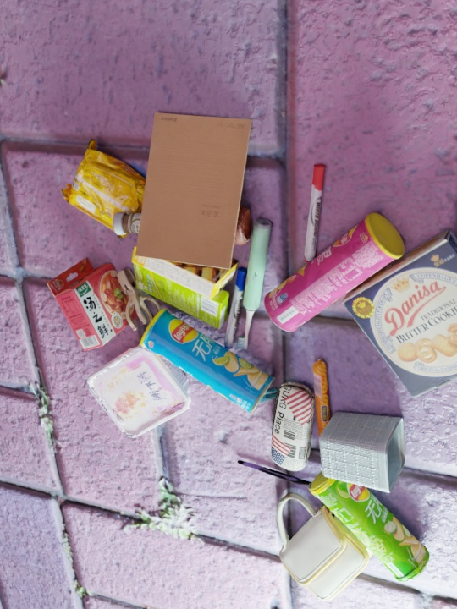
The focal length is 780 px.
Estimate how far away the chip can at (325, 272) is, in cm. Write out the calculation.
Edges: (274, 323), (395, 227)
Actual size across the view ~ 21.8 cm
Size in the image = sqrt((395 - 274)**2 + (323 - 227)**2) = 154 px
Depth = focal length * actual size / size in the image = 780 * 21.8 / 154 = 110.4 cm
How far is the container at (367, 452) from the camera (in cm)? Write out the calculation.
Edges: (319, 448), (404, 448)
Actual size across the view ~ 13.1 cm
Size in the image = 404 - 319 = 85 px
Depth = focal length * actual size / size in the image = 780 * 13.1 / 85 = 120.2 cm
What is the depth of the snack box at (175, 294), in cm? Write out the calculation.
Edges: (135, 281), (227, 311)
Actual size across the view ~ 15.1 cm
Size in the image = sqrt((227 - 135)**2 + (311 - 281)**2) = 97 px
Depth = focal length * actual size / size in the image = 780 * 15.1 / 97 = 121.4 cm
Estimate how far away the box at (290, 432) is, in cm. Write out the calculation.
Edges: (296, 382), (287, 470)
Actual size across the view ~ 14.4 cm
Size in the image = sqrt((296 - 287)**2 + (470 - 382)**2) = 88 px
Depth = focal length * actual size / size in the image = 780 * 14.4 / 88 = 127.6 cm
